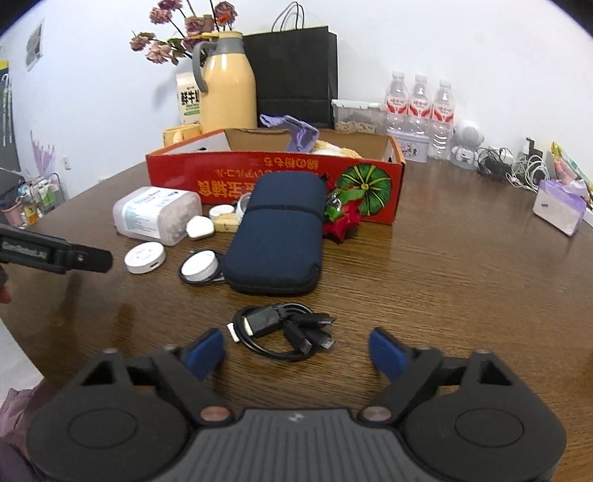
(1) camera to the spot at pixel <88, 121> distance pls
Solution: That's 95.4 centimetres.
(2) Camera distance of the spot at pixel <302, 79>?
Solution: Maybe 56.5 centimetres.
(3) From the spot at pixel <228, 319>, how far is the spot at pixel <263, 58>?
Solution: The distance is about 69.7 centimetres.
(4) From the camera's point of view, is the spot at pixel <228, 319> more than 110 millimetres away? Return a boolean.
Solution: true
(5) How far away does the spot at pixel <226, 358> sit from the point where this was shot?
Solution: About 15.4 centimetres from the camera.
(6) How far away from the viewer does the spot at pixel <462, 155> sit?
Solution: That's 58.9 centimetres.
